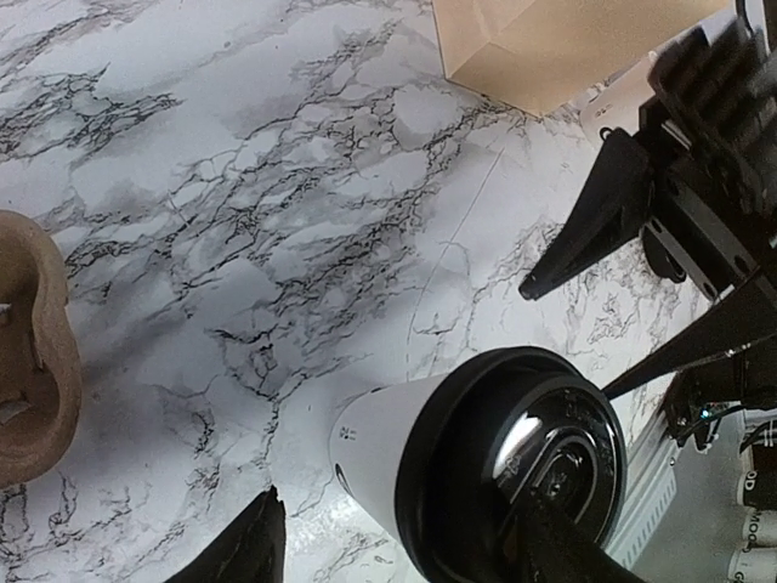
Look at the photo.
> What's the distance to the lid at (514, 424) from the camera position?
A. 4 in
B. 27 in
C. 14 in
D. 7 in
A
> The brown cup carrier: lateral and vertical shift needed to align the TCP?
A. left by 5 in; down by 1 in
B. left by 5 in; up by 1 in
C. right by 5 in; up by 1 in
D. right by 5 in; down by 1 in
B
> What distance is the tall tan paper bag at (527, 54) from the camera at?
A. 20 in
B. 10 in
B
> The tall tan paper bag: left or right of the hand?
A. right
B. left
A
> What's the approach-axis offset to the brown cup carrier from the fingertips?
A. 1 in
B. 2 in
A
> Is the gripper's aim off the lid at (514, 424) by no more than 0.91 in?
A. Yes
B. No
B
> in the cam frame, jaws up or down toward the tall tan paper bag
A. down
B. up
B
